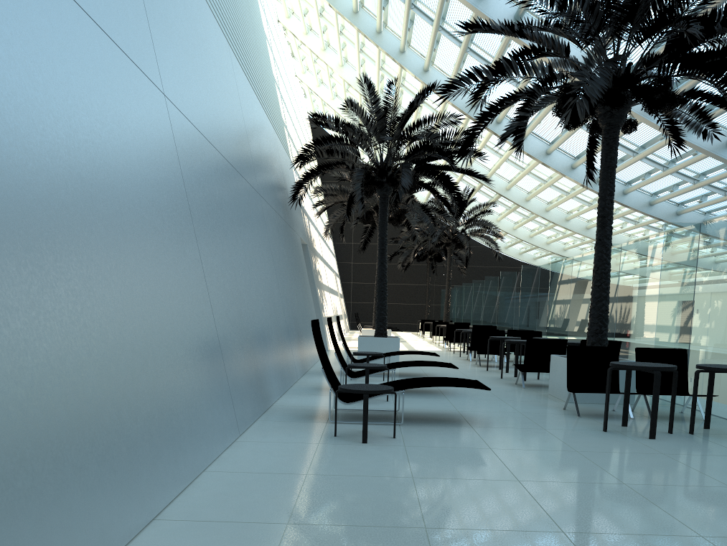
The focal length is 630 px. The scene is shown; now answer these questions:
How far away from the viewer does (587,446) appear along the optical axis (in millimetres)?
5994

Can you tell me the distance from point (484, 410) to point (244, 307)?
11.1ft

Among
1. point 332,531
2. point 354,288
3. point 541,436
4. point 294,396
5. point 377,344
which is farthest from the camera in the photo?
point 354,288

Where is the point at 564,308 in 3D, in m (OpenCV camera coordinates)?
(4.73, 0.84, 14.81)

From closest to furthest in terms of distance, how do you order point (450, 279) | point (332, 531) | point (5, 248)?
point (5, 248)
point (332, 531)
point (450, 279)

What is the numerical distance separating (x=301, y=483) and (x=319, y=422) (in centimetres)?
251

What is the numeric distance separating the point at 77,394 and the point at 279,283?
830 cm

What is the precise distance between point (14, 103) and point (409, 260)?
35596 mm

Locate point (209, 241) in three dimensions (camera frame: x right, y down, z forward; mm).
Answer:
(-1596, -312, 6672)

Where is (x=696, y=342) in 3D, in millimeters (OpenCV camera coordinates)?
(4765, 983, 8924)

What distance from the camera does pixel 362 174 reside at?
1453 centimetres

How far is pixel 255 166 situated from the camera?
11539 mm

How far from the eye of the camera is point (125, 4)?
5.62m

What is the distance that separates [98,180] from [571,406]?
6.96m

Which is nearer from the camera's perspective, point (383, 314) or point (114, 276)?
point (114, 276)

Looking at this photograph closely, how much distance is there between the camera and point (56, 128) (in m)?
3.63

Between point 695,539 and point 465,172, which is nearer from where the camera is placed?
point 695,539

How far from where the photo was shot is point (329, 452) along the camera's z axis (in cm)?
544

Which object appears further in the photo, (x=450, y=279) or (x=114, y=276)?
(x=450, y=279)

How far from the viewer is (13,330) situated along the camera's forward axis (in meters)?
2.66

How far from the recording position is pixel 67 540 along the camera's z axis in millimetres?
2596

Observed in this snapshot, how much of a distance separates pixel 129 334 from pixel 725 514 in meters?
4.04

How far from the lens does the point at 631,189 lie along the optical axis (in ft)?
68.2
